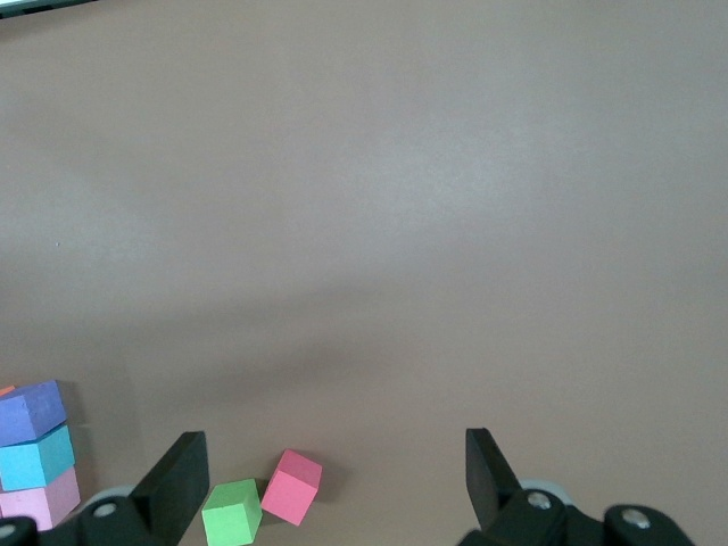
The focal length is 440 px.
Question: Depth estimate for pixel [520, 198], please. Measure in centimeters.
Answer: About 59.4 cm from the camera.

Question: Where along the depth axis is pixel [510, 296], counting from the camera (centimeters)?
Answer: Approximately 60.8 cm.

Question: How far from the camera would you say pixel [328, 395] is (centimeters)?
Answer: Close to 62.7 cm.

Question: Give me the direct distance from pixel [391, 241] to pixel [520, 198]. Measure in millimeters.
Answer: Just about 183 mm.

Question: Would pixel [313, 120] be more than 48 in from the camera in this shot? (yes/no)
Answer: No

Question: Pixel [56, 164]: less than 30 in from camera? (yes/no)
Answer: Yes

